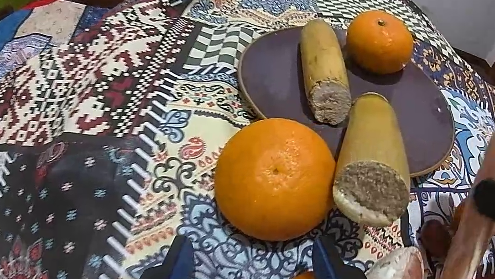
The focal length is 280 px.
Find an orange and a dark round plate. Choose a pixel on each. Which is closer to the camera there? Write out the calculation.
Orange: at (275, 170), depth ≈ 12.6 cm
Dark round plate: at (270, 67), depth ≈ 22.1 cm
Compare the depths: 12.6 < 22.1
Closer: orange
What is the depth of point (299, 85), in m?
0.218
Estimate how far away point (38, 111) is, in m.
0.186
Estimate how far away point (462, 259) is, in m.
0.111
